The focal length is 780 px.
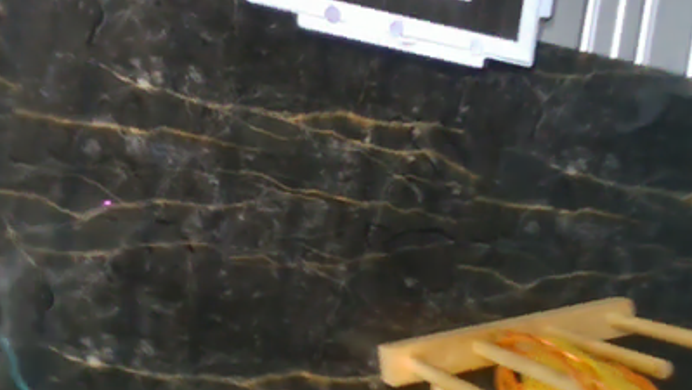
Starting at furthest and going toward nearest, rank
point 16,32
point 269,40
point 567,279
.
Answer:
point 567,279 > point 269,40 > point 16,32

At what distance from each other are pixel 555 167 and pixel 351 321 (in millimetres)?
156

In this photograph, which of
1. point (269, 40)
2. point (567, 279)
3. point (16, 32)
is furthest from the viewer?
point (567, 279)

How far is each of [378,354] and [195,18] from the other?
21.1cm

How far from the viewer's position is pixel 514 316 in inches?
18.57

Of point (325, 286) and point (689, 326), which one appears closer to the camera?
point (325, 286)

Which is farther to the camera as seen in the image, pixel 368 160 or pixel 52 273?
pixel 368 160

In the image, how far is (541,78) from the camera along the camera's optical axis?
479 millimetres

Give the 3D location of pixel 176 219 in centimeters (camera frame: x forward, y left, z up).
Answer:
(40.6, 8.9, -1.3)

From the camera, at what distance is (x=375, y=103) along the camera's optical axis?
444mm

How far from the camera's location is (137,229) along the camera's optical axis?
15.72 inches

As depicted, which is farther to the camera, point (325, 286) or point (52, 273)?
point (325, 286)

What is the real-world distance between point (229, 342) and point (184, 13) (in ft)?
0.578

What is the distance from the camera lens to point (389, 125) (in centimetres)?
44.6

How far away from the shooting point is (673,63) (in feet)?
1.683

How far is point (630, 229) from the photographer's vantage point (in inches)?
19.62

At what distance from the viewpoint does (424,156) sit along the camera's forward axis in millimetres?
453

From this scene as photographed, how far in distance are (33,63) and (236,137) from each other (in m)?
0.109

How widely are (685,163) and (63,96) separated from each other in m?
0.376

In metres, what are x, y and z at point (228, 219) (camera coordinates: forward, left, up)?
(0.415, 0.063, -0.013)

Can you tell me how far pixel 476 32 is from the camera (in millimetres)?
460

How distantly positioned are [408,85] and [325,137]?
5.8cm

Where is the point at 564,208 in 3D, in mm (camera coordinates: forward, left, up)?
(484, -131, -9)
